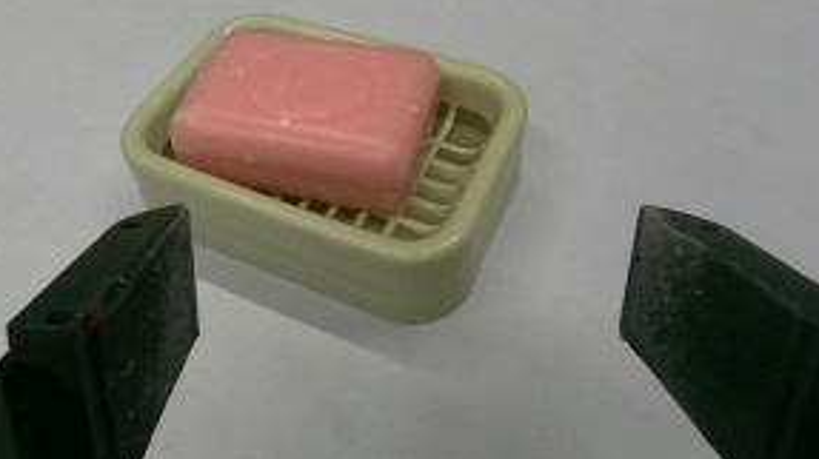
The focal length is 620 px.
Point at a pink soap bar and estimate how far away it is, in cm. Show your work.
Pixel: (303, 115)
Opposite edges: (189, 92), (427, 138)
Size in pixels = sqrt((427 - 189)**2 + (138 - 92)**2) = 242 px
True size ~ 7.6 cm
Depth = focal length * true size / size in pixels = 620 * 7.6 / 242 = 19.5 cm
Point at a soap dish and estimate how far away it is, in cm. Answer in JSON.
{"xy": [395, 263], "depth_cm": 17.1}
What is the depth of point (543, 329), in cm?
18.8
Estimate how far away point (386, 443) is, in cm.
17.1
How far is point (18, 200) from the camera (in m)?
0.233
